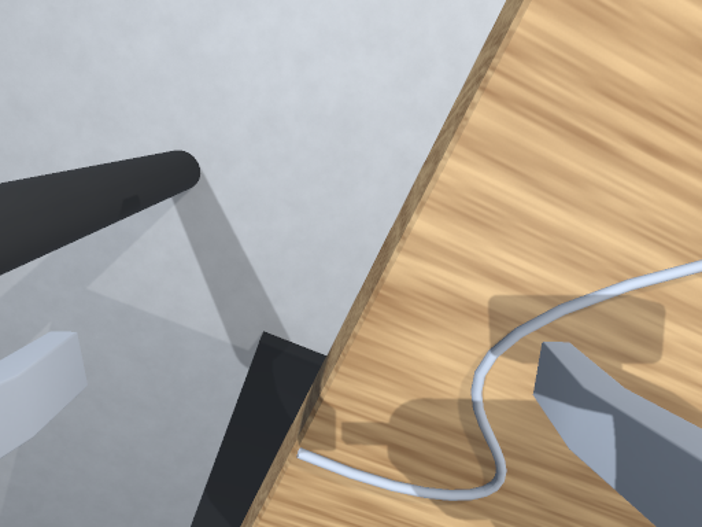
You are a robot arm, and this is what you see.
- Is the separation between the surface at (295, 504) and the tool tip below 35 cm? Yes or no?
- Yes.
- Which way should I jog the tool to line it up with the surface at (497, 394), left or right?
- Easy: right.
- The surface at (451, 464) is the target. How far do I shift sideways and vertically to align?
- It needs 5.9 cm to the right and 10.4 cm down.
